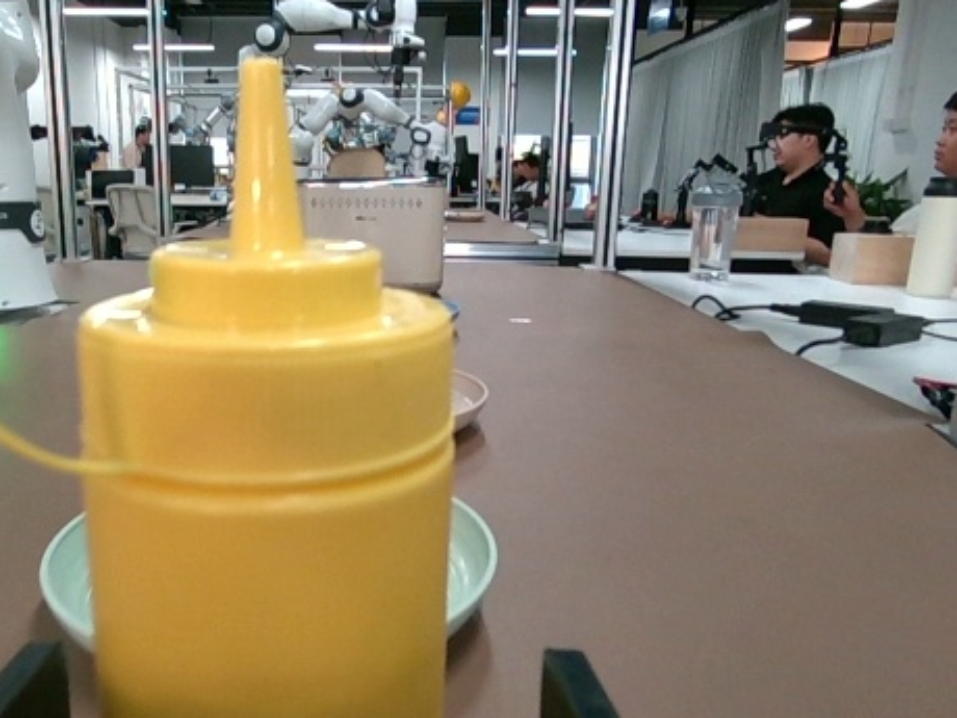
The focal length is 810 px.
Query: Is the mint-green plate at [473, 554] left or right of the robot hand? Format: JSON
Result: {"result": "right"}
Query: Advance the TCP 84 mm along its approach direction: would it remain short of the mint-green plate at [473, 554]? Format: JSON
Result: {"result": true}
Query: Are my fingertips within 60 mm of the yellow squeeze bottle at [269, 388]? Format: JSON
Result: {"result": false}
